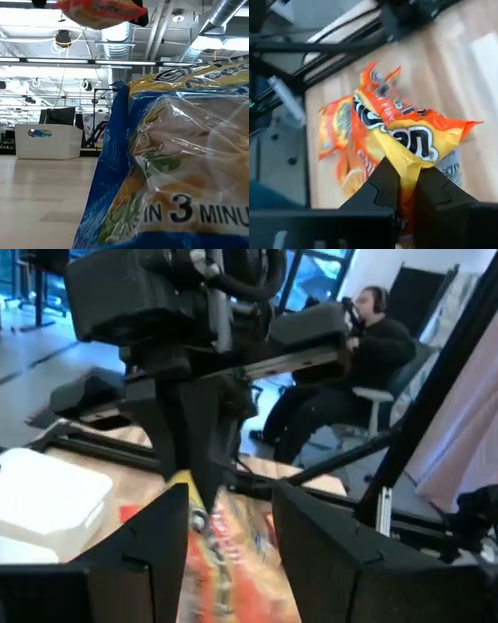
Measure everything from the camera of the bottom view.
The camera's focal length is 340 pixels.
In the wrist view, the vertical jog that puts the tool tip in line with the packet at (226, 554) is 0.057 meters down.
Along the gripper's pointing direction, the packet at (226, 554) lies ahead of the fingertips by 0.043 meters.
